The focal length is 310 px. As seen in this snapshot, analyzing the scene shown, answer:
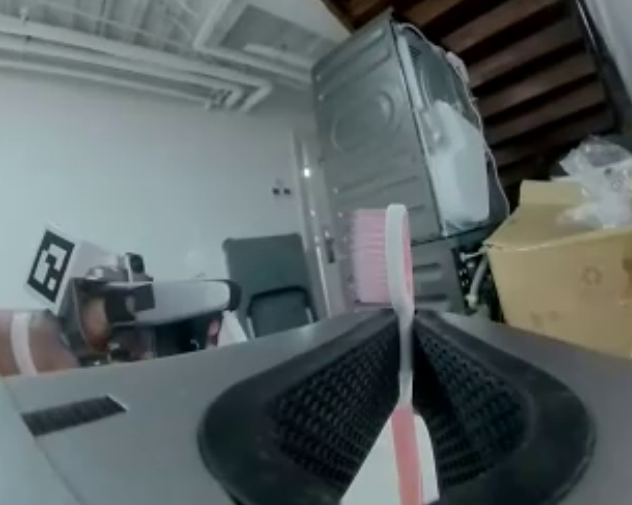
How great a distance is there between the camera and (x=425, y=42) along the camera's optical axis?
0.973 m

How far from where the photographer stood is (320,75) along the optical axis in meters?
1.189

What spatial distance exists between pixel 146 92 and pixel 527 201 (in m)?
2.617

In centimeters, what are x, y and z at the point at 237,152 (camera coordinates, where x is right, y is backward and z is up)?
(-67.2, -255.8, 78.6)

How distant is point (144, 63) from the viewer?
1876mm

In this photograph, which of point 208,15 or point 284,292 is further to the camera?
point 284,292

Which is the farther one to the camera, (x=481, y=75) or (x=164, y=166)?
(x=164, y=166)

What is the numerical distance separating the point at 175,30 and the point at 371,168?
197.8 centimetres

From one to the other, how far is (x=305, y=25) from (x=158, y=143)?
135.4cm

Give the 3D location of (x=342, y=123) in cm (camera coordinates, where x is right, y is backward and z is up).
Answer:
(8.5, -111.7, 48.0)

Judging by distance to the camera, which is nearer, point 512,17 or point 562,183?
point 562,183

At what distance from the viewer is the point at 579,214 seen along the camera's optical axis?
41.5 centimetres

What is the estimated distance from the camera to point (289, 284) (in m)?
2.502

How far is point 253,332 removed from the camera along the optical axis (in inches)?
89.72

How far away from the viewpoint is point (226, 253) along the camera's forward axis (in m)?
2.283

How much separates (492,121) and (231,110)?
217.5cm

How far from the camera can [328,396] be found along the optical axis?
8.2 centimetres

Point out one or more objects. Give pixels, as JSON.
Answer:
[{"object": "pink toothbrush", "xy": [386, 268]}]
